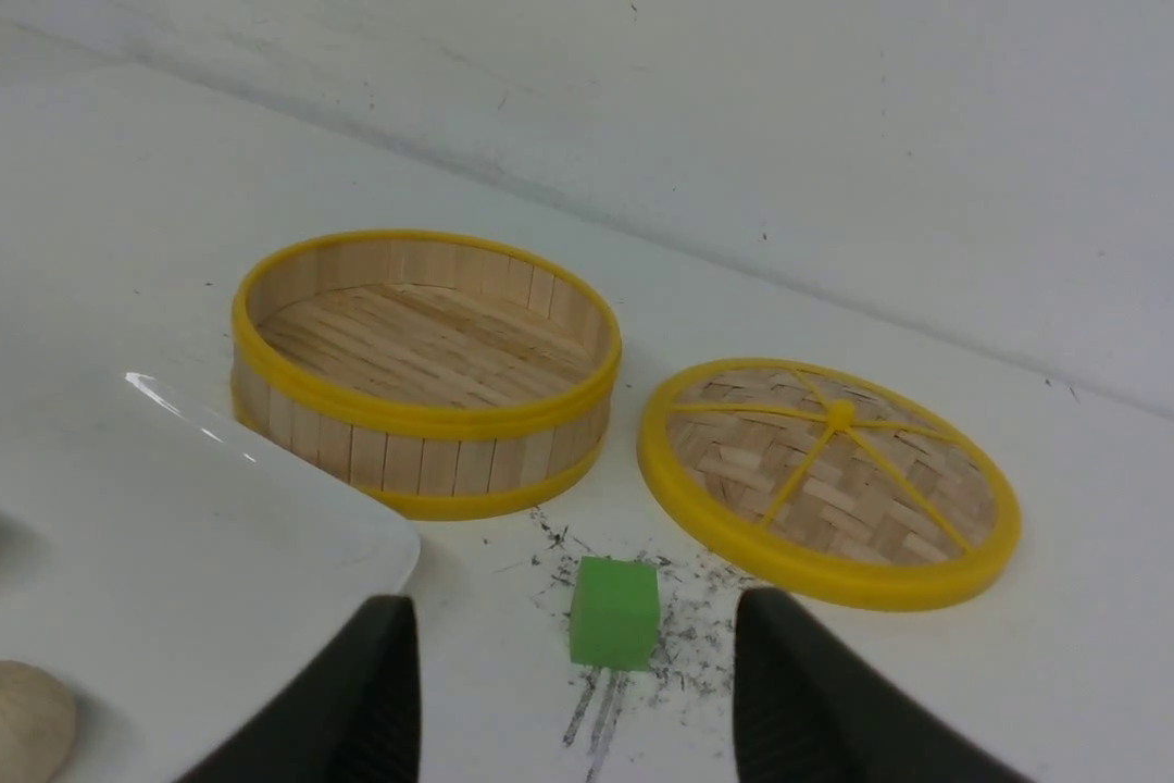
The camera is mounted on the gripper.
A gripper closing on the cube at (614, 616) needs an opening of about 1.5 in.
